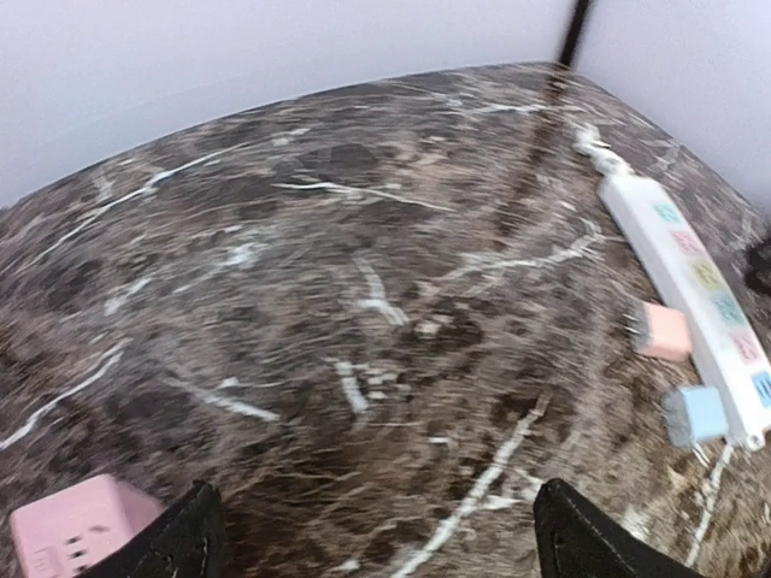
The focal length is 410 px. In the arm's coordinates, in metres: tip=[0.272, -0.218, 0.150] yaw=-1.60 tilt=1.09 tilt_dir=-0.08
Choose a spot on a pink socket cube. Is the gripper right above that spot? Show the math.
Pink socket cube: at (76, 526)
Spot straight below the gripper: (364, 542)
Error right in the image ≈ -0.123 m
Error up in the image ≈ -0.016 m, ignoring height (the point only appears above the landing spot because of the viewpoint)
Image right, in the arm's axes = (cos(yaw), sin(yaw)) = (cos(-1.60), sin(-1.60)) = (-0.029, -1.000)
Image up, in the arm's axes = (-sin(yaw), cos(yaw)) = (1.000, -0.029)
Move = error right * image right + error up * image up = -0.123 * (-0.029, -1.000) + (-0.016) * (1.000, -0.029) = (-0.012, 0.123) m
New position = tip + move = (0.272, -0.218) + (-0.012, 0.123) = (0.260, -0.095) m
Length of the move = sqrt((-0.012)^2 + 0.123^2) = 0.124 m
Lined up (within 0.02 m)? 0.124 >= 0.02, so no
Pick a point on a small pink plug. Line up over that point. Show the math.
Small pink plug: at (659, 328)
Spot straight below the gripper: (364, 542)
Error right in the image ≈ 0.231 m
Error up in the image ≈ 0.130 m
Image right, in the arm's axes = (cos(yaw), sin(yaw)) = (cos(-1.60), sin(-1.60)) = (-0.029, -1.000)
Image up, in the arm's axes = (-sin(yaw), cos(yaw)) = (1.000, -0.029)
Move = error right * image right + error up * image up = 0.231 * (-0.029, -1.000) + 0.130 * (1.000, -0.029) = (0.123, -0.235) m
New position = tip + move = (0.272, -0.218) + (0.123, -0.235) = (0.395, -0.453) m
Length of the move = sqrt(0.123^2 + (-0.235)^2) = 0.265 m
Already lined up (within 0.02 m)? 0.265 >= 0.02, so no
